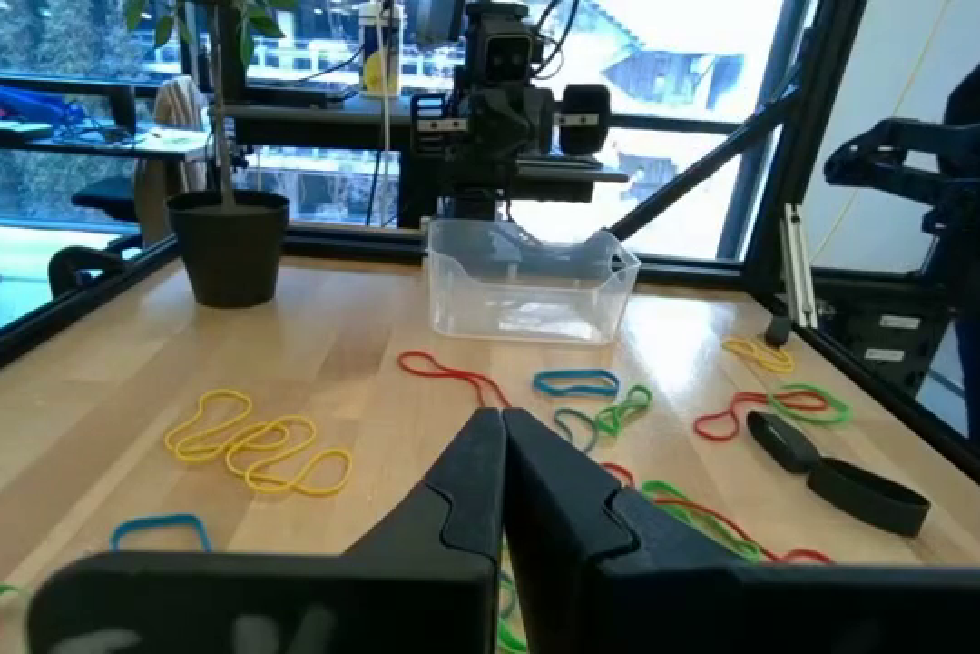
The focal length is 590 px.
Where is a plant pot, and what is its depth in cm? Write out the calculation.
Pixel: (229, 237)
Edge pixels: (180, 248), (280, 248)
Apparent size = 280 - 180 = 100 px
True size ≈ 9.3 cm
Depth = focal length * true size / apparent size = 590 * 9.3 / 100 = 54.9 cm
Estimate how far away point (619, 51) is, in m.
3.014
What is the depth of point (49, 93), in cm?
242.1
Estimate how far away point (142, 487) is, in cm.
34.0
